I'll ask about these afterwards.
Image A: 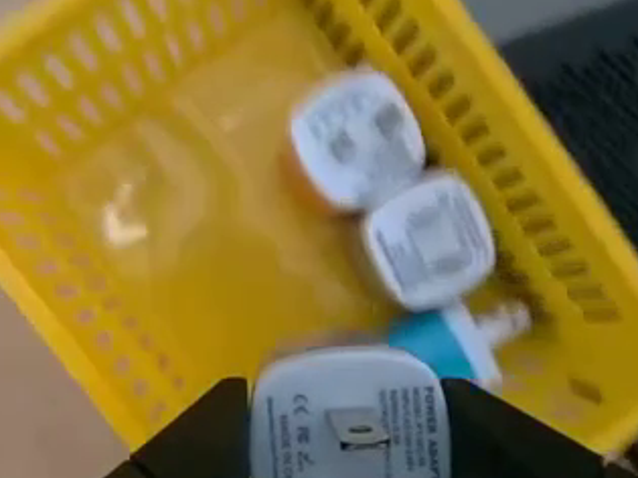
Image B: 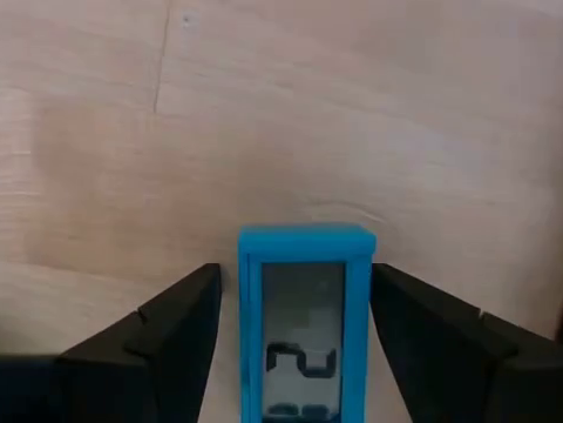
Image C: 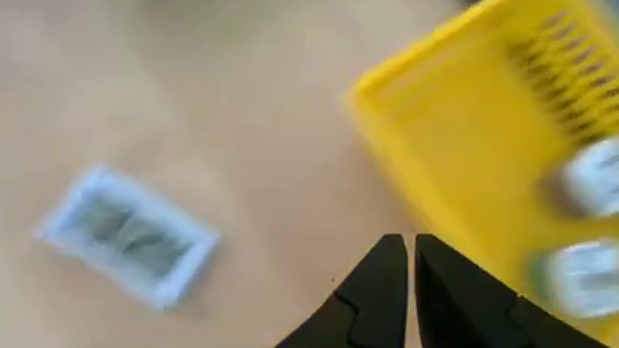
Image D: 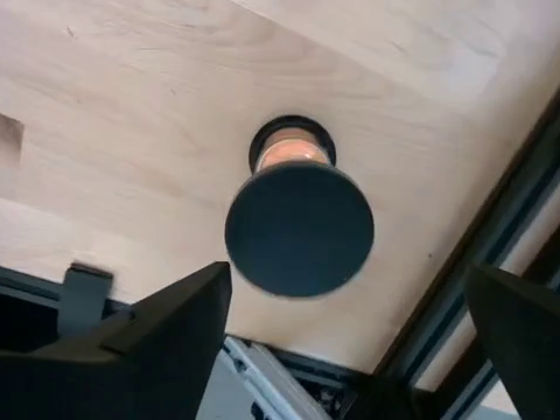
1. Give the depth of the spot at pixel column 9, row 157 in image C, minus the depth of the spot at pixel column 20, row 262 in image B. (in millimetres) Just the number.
127
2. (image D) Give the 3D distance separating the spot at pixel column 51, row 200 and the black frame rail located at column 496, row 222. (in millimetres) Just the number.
247
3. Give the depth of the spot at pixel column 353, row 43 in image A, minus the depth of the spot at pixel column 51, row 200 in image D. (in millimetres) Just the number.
-34
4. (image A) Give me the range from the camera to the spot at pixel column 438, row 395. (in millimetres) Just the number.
94
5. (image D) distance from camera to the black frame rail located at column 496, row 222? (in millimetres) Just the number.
200
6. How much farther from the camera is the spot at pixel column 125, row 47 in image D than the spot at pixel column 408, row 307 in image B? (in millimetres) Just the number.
105
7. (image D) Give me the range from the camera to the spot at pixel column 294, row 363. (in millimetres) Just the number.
254
